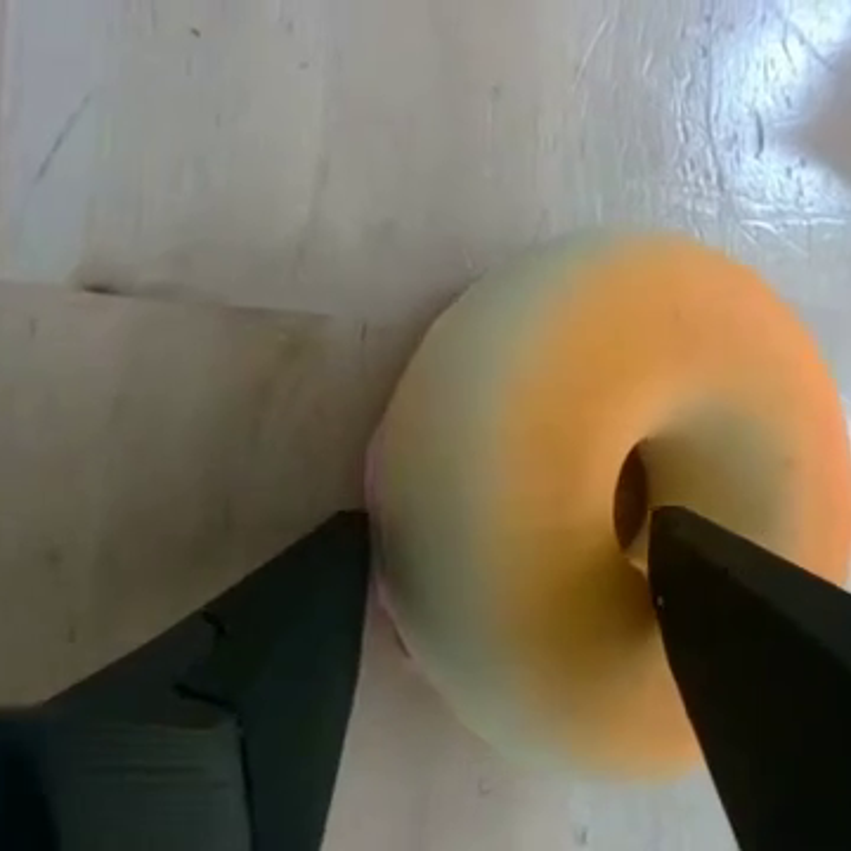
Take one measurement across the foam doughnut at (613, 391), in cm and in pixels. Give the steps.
True span ≈ 7.6 cm
Edge pixels: (443, 692), (770, 291)
Span in the image = √((770 - 443)² + (692 - 291)²) = 517 px
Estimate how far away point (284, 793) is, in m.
0.07
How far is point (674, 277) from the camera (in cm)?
10.8
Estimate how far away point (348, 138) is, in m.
0.12
